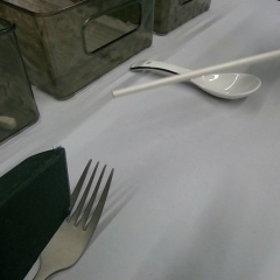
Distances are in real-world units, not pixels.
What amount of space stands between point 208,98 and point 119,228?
0.154 m

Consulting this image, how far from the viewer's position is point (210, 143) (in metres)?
0.209

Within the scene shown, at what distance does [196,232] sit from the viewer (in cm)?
15.6

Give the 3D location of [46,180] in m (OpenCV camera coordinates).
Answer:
(-0.026, 0.011, 0.073)

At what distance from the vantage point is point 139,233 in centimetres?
15.6

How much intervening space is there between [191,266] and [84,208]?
0.246 ft

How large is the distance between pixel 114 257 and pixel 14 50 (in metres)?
0.146

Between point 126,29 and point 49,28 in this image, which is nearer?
point 49,28

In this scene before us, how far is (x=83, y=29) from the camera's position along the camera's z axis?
21.5cm

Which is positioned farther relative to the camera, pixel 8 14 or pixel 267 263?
pixel 8 14

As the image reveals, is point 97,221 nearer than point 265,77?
Yes

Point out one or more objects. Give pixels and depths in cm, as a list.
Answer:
- metal fork (75, 228): 15.7 cm

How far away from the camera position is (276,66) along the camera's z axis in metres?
0.297

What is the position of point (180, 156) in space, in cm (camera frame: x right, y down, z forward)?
(3.2, 1.3, 19.8)

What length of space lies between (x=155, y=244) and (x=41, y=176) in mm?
102

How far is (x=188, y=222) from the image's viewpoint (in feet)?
0.528

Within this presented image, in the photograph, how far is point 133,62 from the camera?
289mm

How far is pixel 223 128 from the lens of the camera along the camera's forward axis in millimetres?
220
